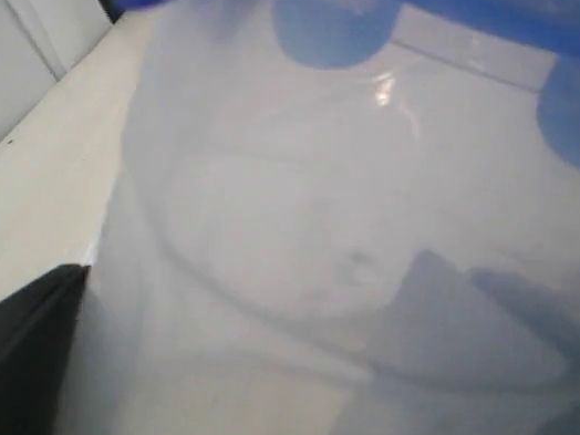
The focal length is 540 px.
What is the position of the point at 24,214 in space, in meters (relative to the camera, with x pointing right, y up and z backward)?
(-0.190, 0.003, -0.395)

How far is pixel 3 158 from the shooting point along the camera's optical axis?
1.665 feet

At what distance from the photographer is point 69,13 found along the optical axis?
75.5 cm

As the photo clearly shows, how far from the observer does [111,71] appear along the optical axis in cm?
59.8

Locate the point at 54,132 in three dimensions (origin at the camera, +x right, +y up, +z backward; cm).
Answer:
(-22.0, 8.0, -51.1)

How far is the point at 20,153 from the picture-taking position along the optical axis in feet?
1.652

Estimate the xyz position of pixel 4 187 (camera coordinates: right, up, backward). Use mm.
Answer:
(-232, 25, -449)

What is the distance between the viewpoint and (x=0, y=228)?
1.284 ft

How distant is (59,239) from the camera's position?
34.5 centimetres

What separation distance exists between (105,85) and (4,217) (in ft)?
0.696

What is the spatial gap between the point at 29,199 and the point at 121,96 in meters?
0.150

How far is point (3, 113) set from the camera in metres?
0.616

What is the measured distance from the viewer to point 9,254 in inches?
14.01

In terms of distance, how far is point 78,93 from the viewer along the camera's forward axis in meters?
0.582
